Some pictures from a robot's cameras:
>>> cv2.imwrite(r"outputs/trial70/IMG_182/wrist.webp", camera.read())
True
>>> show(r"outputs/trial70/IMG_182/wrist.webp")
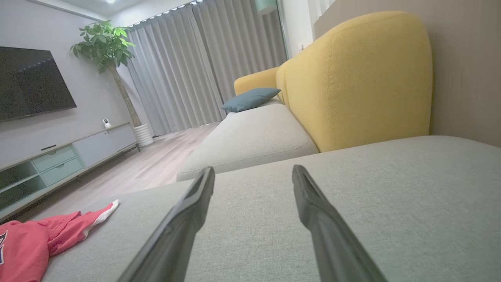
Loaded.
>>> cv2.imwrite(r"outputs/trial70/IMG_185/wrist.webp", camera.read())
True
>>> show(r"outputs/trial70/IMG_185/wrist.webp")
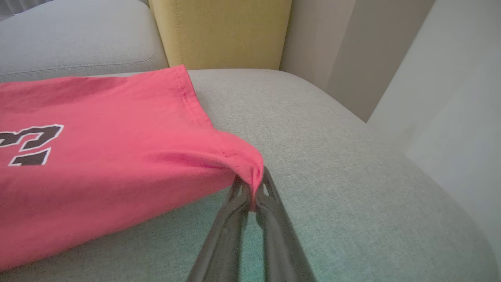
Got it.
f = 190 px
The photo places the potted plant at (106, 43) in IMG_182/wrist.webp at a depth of 274 centimetres.
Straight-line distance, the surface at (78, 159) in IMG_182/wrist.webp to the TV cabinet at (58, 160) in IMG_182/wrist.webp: 19 centimetres.
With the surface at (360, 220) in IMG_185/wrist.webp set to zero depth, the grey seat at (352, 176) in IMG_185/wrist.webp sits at 4 centimetres.
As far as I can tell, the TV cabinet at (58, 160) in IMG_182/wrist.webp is 190 centimetres from the camera.
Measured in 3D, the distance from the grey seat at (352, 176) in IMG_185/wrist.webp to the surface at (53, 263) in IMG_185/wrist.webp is 26 centimetres.
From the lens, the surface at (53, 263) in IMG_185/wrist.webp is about 12 centimetres away.
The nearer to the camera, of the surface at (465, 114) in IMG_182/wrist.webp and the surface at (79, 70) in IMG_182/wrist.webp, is the surface at (465, 114) in IMG_182/wrist.webp.
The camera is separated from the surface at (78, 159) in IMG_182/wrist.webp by 209 centimetres.
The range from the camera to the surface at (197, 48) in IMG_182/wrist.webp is 347 centimetres.
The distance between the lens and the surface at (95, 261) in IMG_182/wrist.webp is 31 centimetres.
